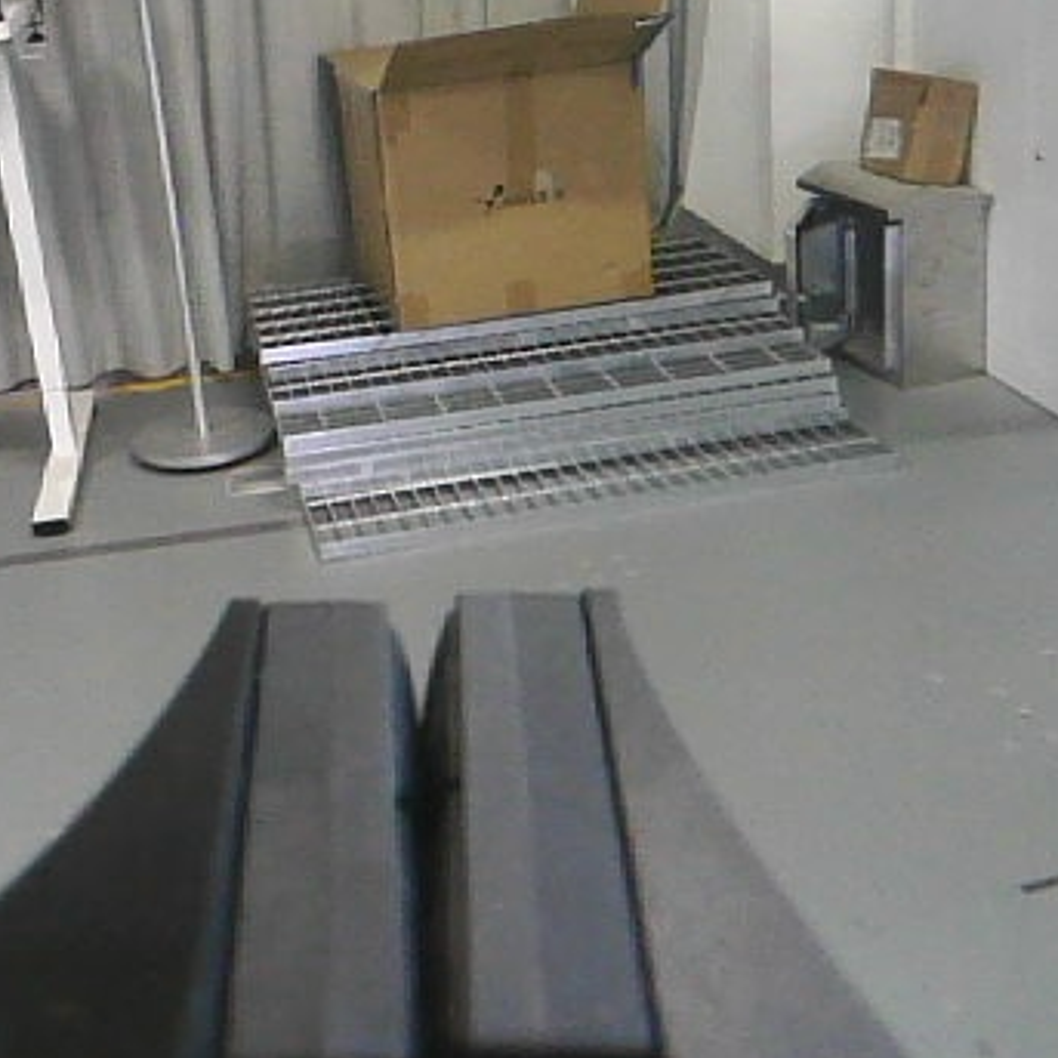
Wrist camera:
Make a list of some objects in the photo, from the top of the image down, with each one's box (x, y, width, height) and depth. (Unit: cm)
small cardboard box: [861, 68, 117, 117], 278.8 cm
gray metal appliance: [793, 160, 200, 226], 281.1 cm
metal grate platform: [253, 234, 638, 324], 251.5 cm

